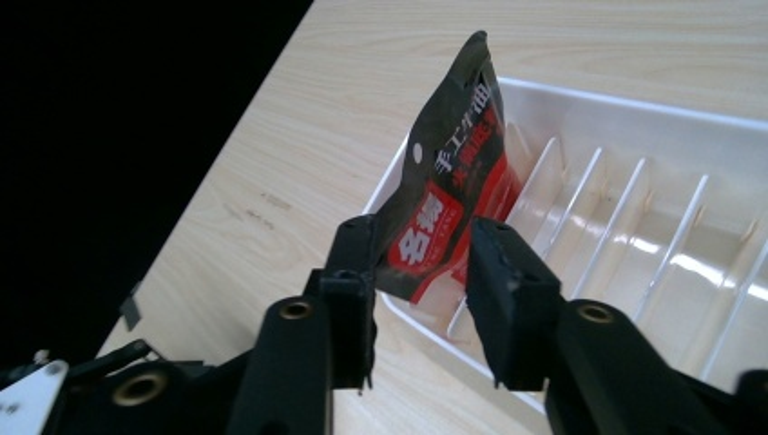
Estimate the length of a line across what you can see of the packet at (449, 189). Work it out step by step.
True span ≈ 11.0 cm
Opposite edges: (397, 296), (499, 91)
Span in the image = sqrt((499 - 397)^2 + (296 - 91)^2) = 229 px
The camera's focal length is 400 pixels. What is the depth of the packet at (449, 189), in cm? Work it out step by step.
Depth = focal length * true span / span in the image = 400 * 11.0 / 229 = 19.2 cm
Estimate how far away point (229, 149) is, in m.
0.485
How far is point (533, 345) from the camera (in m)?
0.071
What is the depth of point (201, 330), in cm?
39.6
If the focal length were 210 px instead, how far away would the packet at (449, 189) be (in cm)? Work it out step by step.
Depth = focal length * true span / span in the image = 210 * 11.0 / 229 = 10.1 cm
